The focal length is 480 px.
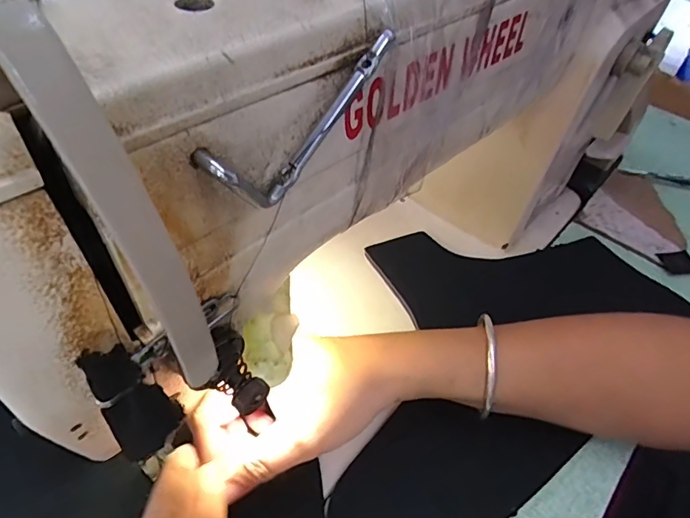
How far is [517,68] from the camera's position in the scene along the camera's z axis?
9.31 inches

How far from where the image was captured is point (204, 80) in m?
0.12

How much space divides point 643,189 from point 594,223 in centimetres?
8.2

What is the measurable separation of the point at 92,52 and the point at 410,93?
109 mm

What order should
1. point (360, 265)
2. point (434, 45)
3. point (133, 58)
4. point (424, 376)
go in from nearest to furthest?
point (133, 58) → point (434, 45) → point (424, 376) → point (360, 265)

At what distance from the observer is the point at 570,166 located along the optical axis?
40.8cm

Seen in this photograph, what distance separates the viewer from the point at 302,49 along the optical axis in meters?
0.14

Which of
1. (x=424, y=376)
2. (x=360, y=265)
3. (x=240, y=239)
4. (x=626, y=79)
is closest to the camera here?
(x=240, y=239)

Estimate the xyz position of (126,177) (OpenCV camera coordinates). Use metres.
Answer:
(-0.039, -0.014, 0.082)

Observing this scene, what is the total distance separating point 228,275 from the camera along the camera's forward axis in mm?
157

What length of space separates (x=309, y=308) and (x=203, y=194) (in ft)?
0.79

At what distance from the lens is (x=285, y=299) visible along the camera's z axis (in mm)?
212

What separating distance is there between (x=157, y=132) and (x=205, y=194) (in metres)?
0.02

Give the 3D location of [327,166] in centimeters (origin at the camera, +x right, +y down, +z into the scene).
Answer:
(-0.7, -3.2, 16.9)

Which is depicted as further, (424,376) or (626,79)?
(626,79)

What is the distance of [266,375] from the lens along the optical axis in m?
0.20

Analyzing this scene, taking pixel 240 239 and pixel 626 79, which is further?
pixel 626 79

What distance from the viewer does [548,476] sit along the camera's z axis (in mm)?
284

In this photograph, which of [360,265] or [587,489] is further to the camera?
[360,265]

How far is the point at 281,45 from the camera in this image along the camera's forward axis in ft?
0.43

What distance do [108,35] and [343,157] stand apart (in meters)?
0.08

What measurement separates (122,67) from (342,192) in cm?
9.1

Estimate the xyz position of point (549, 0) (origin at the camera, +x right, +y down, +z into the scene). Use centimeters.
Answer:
(9.0, -11.5, 21.9)
